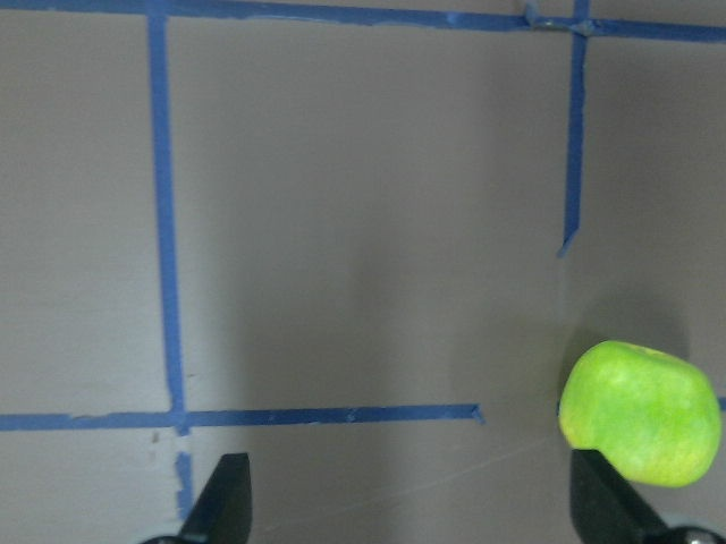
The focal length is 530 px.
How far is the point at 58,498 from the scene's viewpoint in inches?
14.06

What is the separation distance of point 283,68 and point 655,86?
9.63 inches

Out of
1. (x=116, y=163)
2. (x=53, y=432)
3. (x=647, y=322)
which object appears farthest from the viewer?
(x=647, y=322)

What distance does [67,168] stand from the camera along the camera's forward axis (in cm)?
32.6

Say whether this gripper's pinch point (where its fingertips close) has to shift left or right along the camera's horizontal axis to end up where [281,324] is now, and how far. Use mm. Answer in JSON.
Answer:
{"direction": "left", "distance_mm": 69}

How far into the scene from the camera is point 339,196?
0.34m

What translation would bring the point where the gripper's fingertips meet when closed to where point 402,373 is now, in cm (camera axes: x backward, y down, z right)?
(-20.3, 1.1, 1.3)

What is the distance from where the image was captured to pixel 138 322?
34.4cm

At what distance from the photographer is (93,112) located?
323 mm

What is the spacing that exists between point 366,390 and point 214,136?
19.5 centimetres

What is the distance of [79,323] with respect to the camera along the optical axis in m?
0.34

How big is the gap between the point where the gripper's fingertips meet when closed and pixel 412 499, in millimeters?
243

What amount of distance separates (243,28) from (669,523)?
0.47 m

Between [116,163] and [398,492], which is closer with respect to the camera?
[116,163]

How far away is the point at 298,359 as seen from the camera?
1.169 feet

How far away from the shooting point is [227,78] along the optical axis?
0.33 meters

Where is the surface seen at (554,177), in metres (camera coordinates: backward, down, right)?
(-0.352, -0.065, 0.126)

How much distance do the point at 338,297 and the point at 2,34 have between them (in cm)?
25.8

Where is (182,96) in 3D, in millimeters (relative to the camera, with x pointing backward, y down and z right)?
(-325, -110, -114)

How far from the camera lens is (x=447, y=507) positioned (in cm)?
38.2

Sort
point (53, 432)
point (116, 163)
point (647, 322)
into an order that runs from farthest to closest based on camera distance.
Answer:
point (647, 322) → point (53, 432) → point (116, 163)

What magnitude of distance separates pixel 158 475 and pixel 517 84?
1.167ft

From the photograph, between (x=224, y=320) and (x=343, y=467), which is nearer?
(x=224, y=320)

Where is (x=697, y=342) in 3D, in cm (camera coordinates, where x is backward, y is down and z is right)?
(-38.0, 5.0, 24.0)

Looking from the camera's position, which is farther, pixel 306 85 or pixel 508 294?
pixel 508 294

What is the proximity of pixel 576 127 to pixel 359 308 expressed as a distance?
188 millimetres

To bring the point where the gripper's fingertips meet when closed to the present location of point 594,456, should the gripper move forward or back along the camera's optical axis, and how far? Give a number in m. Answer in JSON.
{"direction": "back", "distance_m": 0.023}
